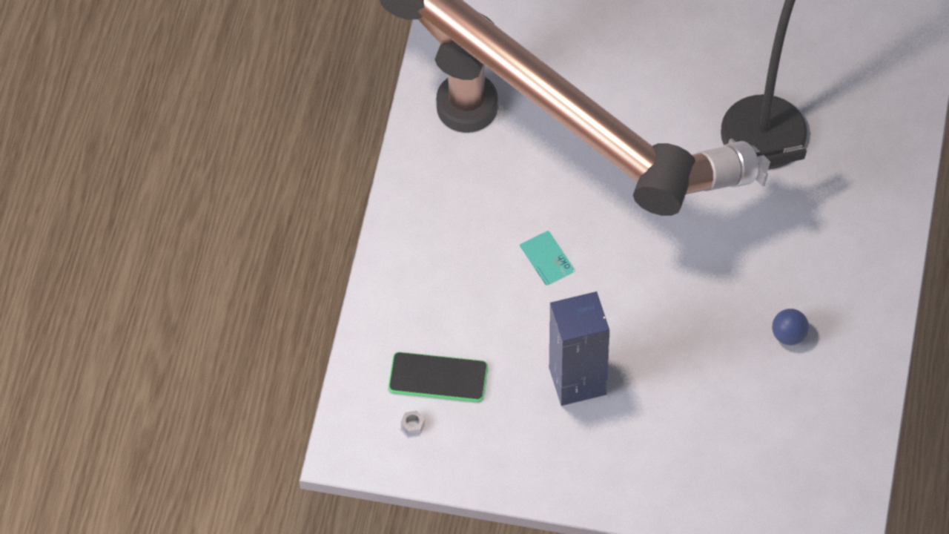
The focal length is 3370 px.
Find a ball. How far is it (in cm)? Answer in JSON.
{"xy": [790, 326], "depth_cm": 512.6}
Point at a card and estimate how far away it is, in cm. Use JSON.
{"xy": [547, 258], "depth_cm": 525.2}
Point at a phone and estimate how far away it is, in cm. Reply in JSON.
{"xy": [438, 377], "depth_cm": 514.0}
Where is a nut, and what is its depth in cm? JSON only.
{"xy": [410, 417], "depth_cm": 510.4}
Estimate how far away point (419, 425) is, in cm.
508.8
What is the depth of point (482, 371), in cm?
514.4
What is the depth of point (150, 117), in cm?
642.4
